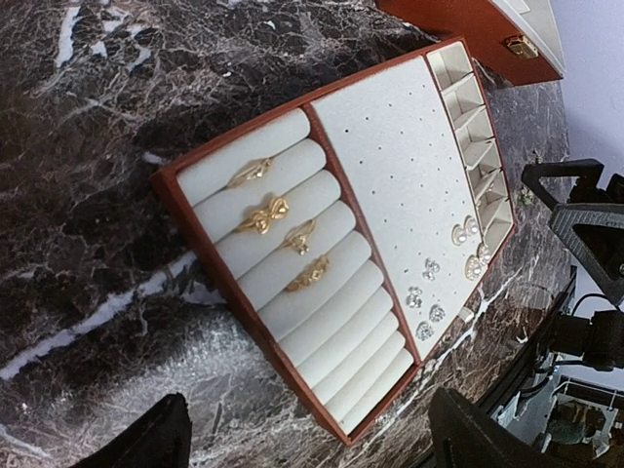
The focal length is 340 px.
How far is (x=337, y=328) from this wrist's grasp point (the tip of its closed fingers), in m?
0.048

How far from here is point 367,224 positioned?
0.460 ft

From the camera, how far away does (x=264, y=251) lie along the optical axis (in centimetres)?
11.4

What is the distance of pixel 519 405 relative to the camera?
0.386m

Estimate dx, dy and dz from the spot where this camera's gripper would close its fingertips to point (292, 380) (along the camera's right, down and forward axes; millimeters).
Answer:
(-7, 6, 37)

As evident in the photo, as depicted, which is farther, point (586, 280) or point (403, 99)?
point (586, 280)

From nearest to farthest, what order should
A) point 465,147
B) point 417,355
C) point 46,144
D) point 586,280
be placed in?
point 46,144 → point 417,355 → point 465,147 → point 586,280

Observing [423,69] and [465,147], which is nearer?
[423,69]

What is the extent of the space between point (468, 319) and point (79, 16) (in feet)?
1.017

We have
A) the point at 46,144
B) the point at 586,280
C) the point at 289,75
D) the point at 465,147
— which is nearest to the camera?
the point at 46,144

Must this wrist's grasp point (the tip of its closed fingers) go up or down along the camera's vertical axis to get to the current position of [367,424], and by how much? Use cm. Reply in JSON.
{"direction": "down", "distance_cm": 4.4}

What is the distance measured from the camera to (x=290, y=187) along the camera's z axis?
119mm

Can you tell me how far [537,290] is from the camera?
0.362 meters

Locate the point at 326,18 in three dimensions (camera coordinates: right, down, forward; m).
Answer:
(0.012, -0.112, 0.148)

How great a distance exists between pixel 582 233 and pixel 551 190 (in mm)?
289

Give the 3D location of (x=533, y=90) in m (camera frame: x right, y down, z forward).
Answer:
(0.296, -0.186, 0.332)

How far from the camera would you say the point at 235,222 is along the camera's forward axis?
108 mm

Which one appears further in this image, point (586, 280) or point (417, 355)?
point (586, 280)

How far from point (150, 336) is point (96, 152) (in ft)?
0.232

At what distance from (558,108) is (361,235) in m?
0.522

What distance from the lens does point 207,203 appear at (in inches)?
4.02

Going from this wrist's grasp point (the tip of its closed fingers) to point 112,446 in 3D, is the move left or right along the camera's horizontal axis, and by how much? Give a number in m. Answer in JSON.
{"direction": "left", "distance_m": 0.047}

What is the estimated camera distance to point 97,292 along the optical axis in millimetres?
103

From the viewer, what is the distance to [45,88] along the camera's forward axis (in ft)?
0.279

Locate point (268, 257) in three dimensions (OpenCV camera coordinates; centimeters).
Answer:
(-1.2, 0.8, 11.5)

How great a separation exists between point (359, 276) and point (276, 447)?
10.0cm

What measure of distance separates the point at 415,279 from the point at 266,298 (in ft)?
0.276
